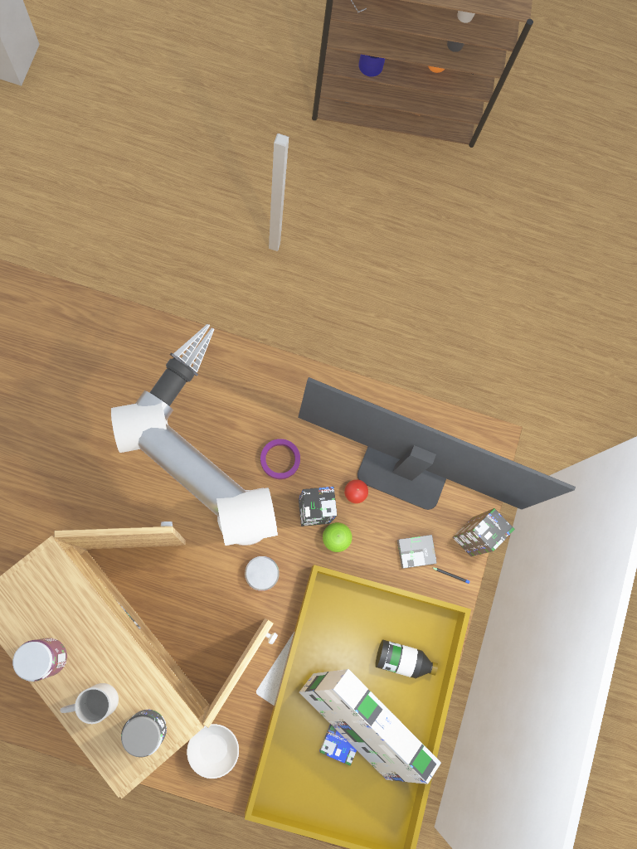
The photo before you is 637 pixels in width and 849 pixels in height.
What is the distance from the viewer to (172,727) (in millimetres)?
1786

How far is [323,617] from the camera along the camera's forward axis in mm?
2218

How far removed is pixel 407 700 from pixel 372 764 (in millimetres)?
174

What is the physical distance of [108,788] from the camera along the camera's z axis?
2.800 metres

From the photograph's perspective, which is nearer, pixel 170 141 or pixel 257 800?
pixel 257 800

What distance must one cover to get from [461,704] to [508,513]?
2.156 ft

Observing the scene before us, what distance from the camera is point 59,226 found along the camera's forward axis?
3163 millimetres

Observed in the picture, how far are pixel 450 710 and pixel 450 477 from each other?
108.0 cm

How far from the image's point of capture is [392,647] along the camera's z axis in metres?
2.155

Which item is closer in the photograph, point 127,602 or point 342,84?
point 127,602

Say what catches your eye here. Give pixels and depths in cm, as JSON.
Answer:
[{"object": "bottle", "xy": [404, 660], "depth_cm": 214.4}, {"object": "box", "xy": [483, 533], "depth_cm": 207.4}]

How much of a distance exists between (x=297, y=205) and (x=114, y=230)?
66.2 centimetres

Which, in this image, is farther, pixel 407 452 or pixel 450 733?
pixel 450 733

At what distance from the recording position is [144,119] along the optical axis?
3271mm

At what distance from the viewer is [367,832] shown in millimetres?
2124

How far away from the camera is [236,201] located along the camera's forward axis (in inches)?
127.27

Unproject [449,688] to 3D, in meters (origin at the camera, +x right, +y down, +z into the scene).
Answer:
(0.313, 0.634, 2.135)

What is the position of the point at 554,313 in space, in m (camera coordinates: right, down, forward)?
(0.858, -0.402, 3.236)
